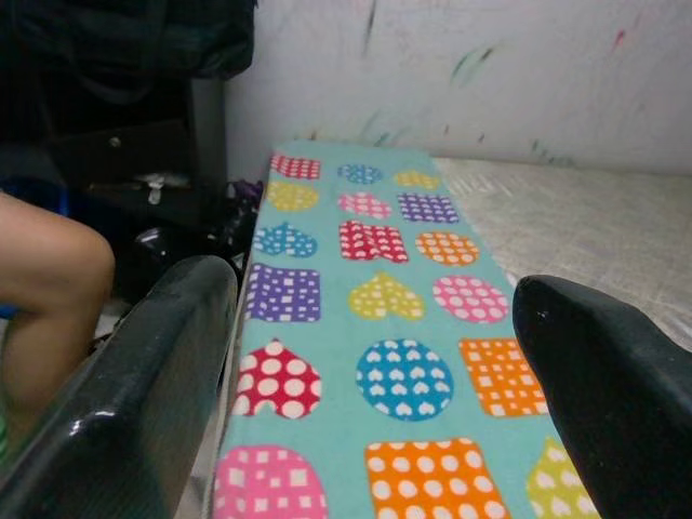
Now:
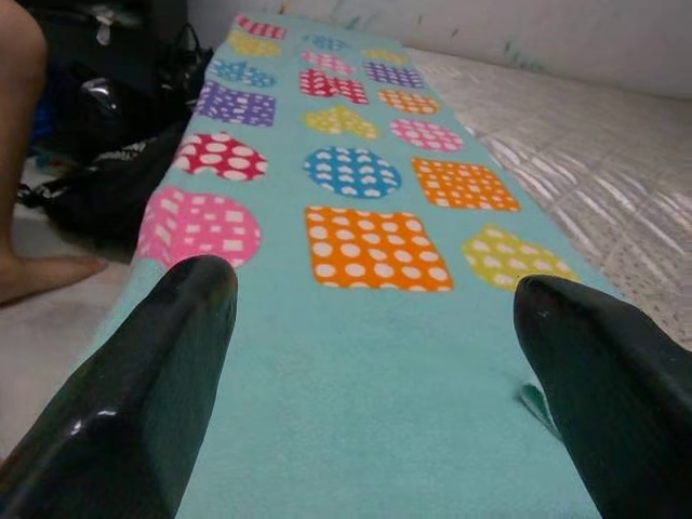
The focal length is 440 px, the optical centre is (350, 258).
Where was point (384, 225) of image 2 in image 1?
[444, 461]
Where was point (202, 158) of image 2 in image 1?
[260, 387]
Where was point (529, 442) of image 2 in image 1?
out of view
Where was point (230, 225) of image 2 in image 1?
[296, 493]
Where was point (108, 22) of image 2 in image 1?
[159, 186]
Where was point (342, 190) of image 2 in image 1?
[397, 411]
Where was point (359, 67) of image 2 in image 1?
[394, 204]
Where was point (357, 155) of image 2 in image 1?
[406, 349]
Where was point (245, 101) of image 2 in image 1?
[291, 282]
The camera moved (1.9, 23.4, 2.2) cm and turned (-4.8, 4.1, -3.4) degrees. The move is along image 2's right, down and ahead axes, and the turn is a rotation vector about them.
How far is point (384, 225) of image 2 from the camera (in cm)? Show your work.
In image 1: (444, 461)
Lens distortion: small
Corrected for the turn = (444, 461) rotated by (4.8, -4.1, 3.4) degrees = (398, 420)
Disparity in y = 420 - 225 = 195 px
Pixels from centre = 420 - 258 = 162 px
Depth = (focal length · move down - pixels from centre · move ahead) / disparity = (440 · 23.4 - 162 · 2.2) / 195 = (10296 - 356.4) / 195 = 9939.6 / 195 = 51.0 cm
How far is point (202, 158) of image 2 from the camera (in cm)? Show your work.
In image 1: (260, 387)
Lens distortion: small
Corrected for the turn = (260, 387) rotated by (4.8, -4.1, 3.4) degrees = (222, 343)
Disparity in y = 343 - 158 = 185 px
Pixels from centre = 343 - 258 = 85 px
Depth = (focal length · move down - pixels from centre · move ahead) / disparity = (440 · 23.4 - 85 · 2.2) / 185 = (10296 - 187) / 185 = 10109 / 185 = 54.6 cm
